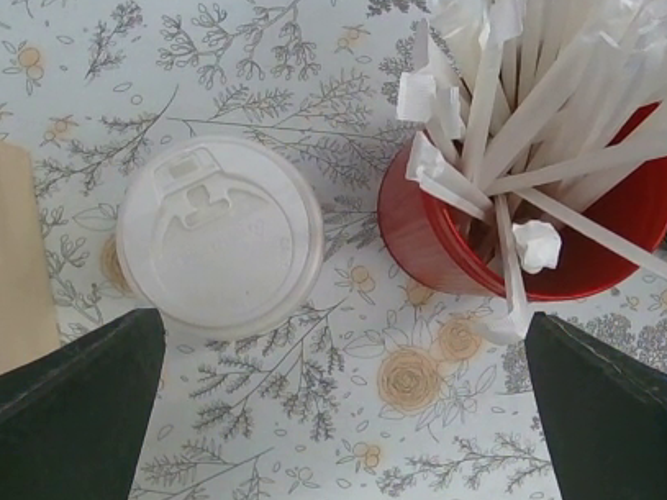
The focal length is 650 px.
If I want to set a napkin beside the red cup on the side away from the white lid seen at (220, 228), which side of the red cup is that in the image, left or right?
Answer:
Right.
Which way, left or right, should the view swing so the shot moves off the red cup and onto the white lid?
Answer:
Left.
